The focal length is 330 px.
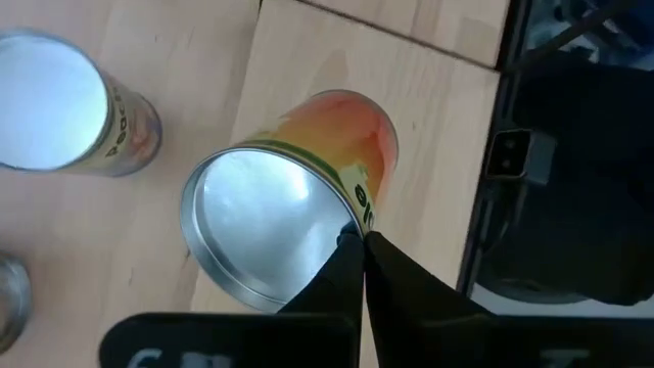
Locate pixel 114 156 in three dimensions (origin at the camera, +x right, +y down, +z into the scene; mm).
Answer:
(-127, -18, 194)

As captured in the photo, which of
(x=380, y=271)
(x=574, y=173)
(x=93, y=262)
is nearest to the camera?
(x=380, y=271)

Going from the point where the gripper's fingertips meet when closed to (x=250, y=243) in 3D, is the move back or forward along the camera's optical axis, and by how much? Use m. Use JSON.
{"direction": "forward", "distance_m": 0.019}

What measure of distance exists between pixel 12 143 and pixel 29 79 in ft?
0.103

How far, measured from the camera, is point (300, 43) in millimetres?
236

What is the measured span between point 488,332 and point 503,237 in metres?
0.298

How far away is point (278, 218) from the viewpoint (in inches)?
4.84

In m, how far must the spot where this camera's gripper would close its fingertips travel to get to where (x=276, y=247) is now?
0.036

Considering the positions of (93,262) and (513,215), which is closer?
(93,262)

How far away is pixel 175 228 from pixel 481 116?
0.865 feet

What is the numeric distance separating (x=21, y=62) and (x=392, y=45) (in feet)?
0.730

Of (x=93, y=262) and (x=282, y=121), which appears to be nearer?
(x=282, y=121)

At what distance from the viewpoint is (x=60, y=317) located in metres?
0.243

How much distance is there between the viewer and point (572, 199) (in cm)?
41.5

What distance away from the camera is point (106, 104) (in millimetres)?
164

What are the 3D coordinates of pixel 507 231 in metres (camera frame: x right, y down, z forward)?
(0.158, 0.039, 0.293)

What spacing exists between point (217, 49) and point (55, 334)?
24.9cm

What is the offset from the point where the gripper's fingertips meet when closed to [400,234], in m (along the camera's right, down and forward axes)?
(0.044, 0.017, 0.145)

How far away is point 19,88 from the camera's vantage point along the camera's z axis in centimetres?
15.5

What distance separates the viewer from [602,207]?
0.424m

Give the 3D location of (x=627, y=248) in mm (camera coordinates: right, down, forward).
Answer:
(397, 82, 436)

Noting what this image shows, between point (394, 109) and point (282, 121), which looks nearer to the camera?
point (282, 121)

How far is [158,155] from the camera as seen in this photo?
257mm

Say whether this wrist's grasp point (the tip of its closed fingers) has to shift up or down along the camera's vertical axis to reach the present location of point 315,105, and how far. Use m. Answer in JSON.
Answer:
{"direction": "up", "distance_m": 0.050}

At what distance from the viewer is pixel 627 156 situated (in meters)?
0.462

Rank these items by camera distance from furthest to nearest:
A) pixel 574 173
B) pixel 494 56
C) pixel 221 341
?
pixel 574 173, pixel 494 56, pixel 221 341

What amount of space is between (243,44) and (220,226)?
0.197 m
